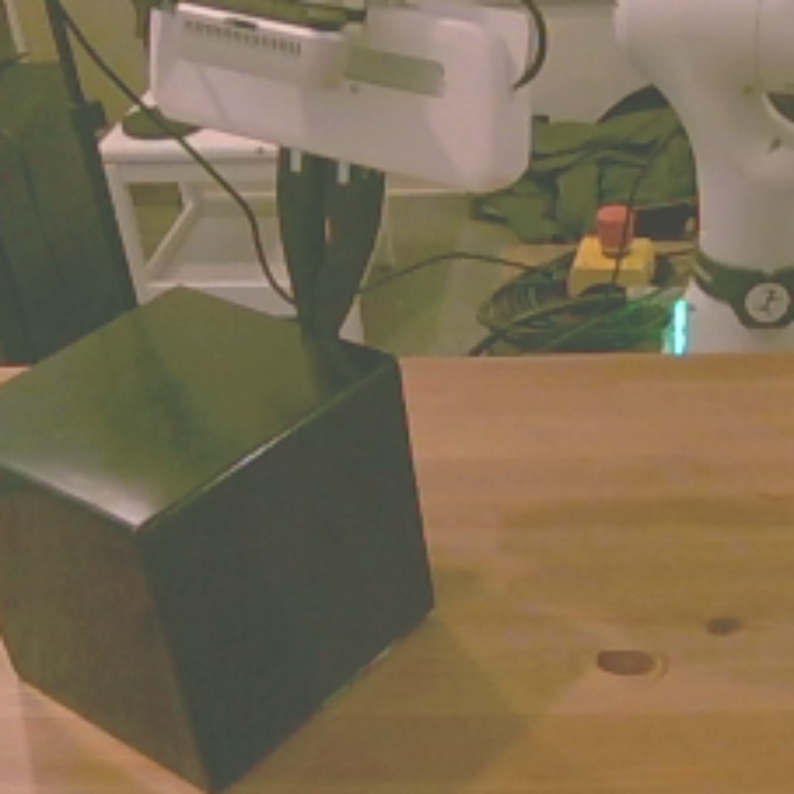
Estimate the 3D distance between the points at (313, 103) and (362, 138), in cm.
3.0
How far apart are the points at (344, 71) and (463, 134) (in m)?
0.07
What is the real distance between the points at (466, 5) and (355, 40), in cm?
5.6
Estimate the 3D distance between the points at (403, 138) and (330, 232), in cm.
7.0
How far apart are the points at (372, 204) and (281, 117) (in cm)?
5.9
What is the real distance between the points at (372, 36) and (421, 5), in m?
0.03
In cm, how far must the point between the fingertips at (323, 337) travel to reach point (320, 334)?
1.3
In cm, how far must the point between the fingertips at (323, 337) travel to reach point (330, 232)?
6.1
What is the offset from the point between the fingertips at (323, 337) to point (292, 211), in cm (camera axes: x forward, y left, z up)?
-2.9, 1.0, 5.9
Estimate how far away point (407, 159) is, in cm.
62.3
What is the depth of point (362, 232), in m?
0.67
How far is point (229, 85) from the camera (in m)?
0.66
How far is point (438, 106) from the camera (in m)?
0.61
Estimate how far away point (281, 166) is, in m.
0.67
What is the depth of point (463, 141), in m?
0.61
